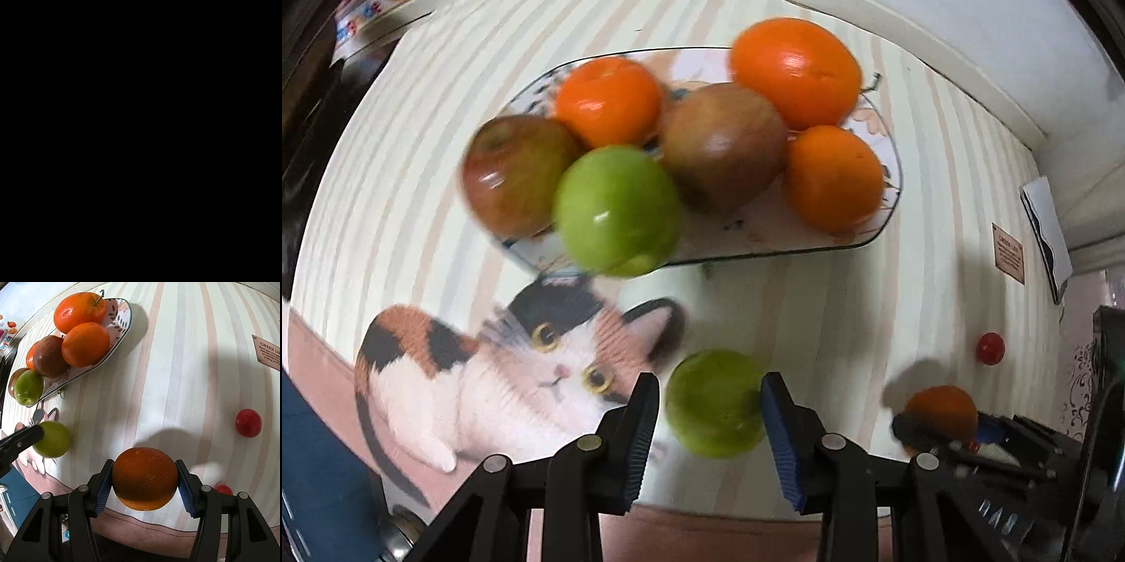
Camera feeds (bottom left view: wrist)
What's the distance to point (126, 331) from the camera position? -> 12.7cm.
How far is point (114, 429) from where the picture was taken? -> Estimated at 15.7cm.
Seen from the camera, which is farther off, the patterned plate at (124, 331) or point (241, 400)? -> It's the patterned plate at (124, 331).
